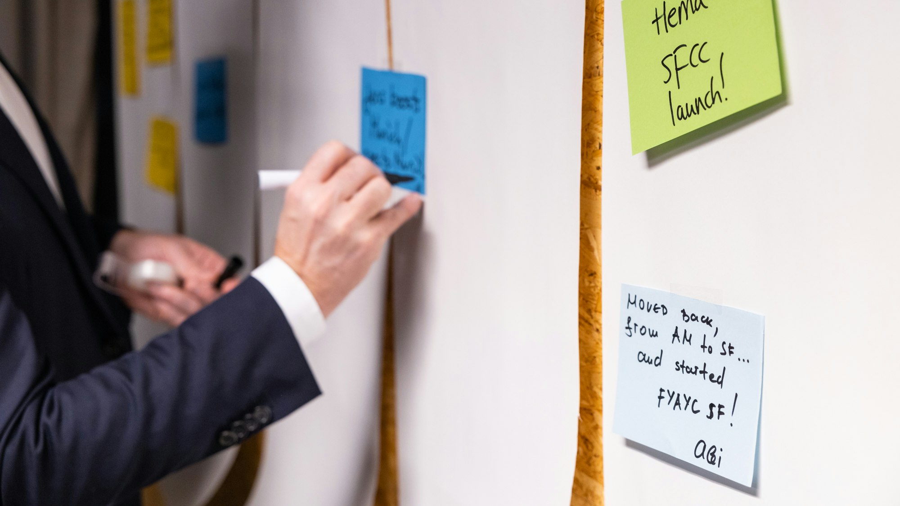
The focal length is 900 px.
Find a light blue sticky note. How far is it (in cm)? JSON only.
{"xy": [690, 380], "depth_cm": 40.5}
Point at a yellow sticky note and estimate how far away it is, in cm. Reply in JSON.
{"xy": [163, 155], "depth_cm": 97.2}
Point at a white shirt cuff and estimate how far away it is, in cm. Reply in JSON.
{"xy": [291, 299], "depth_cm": 54.6}
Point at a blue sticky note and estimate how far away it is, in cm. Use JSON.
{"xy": [394, 126], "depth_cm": 56.7}
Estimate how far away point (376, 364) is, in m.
0.615
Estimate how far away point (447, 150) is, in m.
0.528
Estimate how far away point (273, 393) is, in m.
0.556
